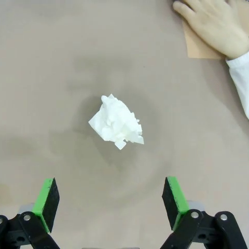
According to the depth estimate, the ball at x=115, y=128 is 0.224 metres from the camera.
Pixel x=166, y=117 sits 0.275 metres from the camera.
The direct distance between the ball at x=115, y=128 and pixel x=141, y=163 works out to 0.086 metres.
